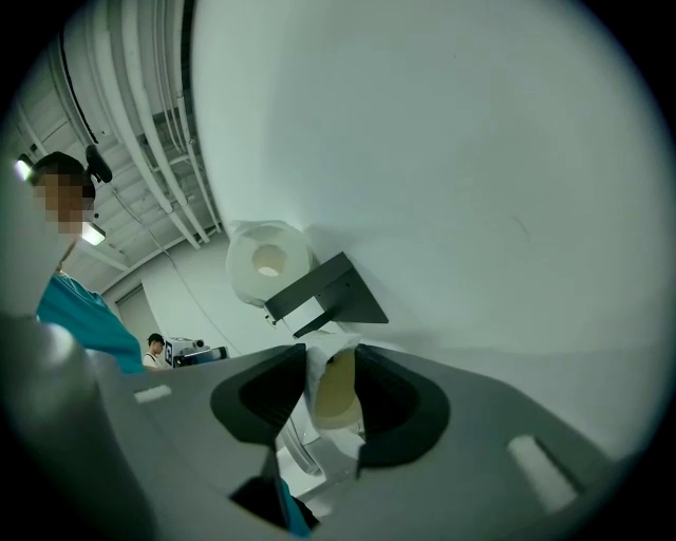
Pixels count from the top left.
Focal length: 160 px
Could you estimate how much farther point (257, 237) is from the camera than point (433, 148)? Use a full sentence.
Relative to the camera, point (257, 237) is deeper than point (433, 148) by 4.3 in.

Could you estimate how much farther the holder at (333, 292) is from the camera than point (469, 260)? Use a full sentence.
Relative to the camera, the holder at (333, 292) is deeper than point (469, 260) by 6.3 in.

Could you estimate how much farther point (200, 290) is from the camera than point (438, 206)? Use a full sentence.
Relative to the camera, point (200, 290) is deeper than point (438, 206) by 69.7 in.

